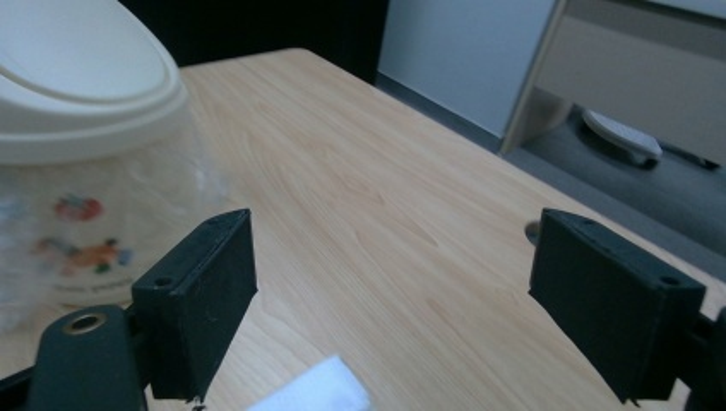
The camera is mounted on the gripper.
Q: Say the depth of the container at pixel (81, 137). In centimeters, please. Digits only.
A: 18.4
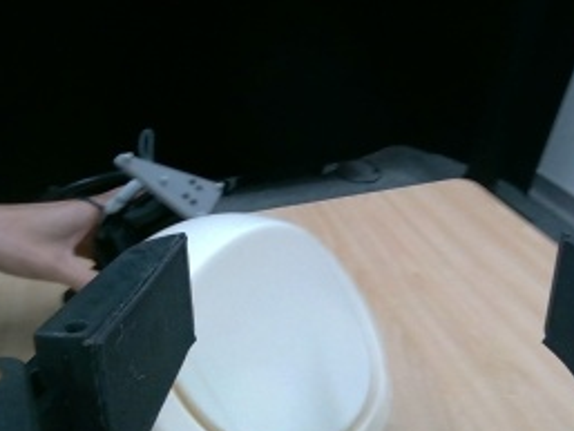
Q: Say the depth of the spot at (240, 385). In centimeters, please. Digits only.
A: 17.2
